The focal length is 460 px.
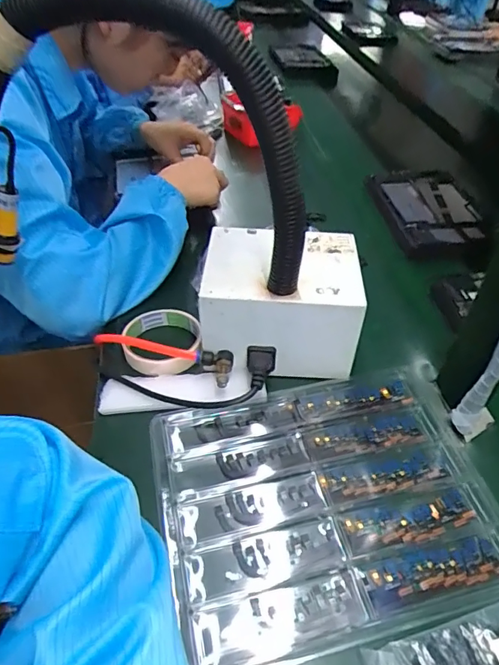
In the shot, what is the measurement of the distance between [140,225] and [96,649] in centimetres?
45.6

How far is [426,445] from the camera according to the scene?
1.400 feet

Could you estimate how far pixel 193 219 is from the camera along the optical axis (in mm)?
688

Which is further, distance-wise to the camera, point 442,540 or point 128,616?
point 442,540

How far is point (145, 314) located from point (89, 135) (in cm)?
52.1

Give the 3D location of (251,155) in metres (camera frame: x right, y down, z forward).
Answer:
(0.005, -0.355, 0.946)

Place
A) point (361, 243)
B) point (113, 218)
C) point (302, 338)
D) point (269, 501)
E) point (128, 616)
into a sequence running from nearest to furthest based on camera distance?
point (128, 616) < point (269, 501) < point (302, 338) < point (113, 218) < point (361, 243)

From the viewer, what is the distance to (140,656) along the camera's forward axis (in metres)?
0.25

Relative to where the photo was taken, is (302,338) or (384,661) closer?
(384,661)

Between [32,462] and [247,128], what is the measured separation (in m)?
0.91

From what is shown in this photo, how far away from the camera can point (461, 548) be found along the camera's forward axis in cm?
35.8

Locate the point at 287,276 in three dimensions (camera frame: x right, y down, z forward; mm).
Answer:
(35, -50, 422)

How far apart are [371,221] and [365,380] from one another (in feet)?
1.11

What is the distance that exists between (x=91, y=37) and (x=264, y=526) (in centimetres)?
57.1

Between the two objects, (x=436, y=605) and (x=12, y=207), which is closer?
(x=436, y=605)

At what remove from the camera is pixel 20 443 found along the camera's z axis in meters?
0.32

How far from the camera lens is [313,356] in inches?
18.53

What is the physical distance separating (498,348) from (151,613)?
12.86 inches

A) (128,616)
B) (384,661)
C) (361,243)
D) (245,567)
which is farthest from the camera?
(361,243)

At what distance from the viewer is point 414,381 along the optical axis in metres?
0.49

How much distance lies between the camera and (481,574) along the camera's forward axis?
0.35 m

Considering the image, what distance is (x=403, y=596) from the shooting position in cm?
33.1

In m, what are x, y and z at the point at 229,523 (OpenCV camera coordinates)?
(-0.016, 0.157, 0.373)
